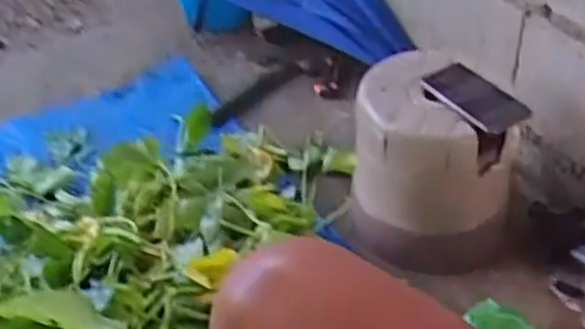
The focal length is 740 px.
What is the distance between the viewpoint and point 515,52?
1236 mm

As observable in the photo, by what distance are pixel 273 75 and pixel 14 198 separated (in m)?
0.54

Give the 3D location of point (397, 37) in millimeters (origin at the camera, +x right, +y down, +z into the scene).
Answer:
(194, -233, 1365)

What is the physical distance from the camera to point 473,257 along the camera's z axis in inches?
44.73

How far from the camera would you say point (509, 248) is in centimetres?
113.6

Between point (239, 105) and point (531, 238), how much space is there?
23.45 inches

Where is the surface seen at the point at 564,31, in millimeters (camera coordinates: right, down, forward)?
(416, -203, 1113)

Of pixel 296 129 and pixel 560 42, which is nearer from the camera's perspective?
pixel 560 42

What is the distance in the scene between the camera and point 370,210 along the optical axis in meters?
1.08

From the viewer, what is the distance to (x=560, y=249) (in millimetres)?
1140

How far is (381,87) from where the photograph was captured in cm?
104.8

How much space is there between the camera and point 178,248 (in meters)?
1.02

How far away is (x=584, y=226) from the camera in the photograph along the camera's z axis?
1.13 metres

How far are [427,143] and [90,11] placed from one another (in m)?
1.59

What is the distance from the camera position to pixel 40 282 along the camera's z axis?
3.096 ft

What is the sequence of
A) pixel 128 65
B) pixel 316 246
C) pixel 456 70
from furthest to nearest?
pixel 128 65, pixel 456 70, pixel 316 246

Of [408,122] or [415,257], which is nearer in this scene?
[408,122]

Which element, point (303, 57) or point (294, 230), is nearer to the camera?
point (294, 230)

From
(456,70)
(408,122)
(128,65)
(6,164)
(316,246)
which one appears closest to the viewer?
(316,246)

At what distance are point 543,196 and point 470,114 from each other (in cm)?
34.1

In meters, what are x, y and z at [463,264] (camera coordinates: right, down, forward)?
(0.270, 0.157, 1.141)

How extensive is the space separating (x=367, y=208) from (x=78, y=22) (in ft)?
4.91

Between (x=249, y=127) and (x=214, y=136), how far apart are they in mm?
66
